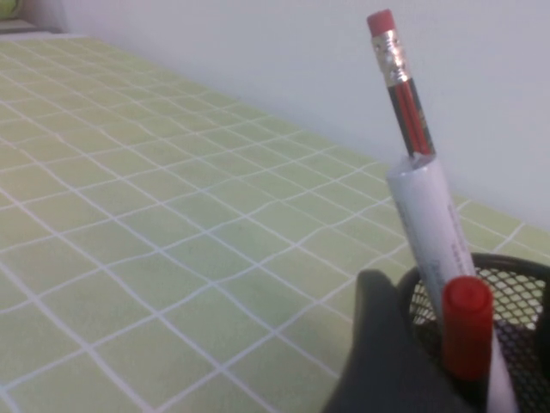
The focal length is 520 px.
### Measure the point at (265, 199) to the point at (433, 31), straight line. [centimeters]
My estimate is 21.0 centimeters.

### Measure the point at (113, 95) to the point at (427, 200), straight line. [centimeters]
My estimate is 47.5 centimeters.

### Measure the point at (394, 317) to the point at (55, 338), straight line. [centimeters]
My estimate is 20.1 centimeters.

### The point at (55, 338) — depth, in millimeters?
245 millimeters, roughly.

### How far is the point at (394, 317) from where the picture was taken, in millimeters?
Roughly 90 millimeters.

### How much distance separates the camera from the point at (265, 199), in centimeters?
About 39.7 centimeters.

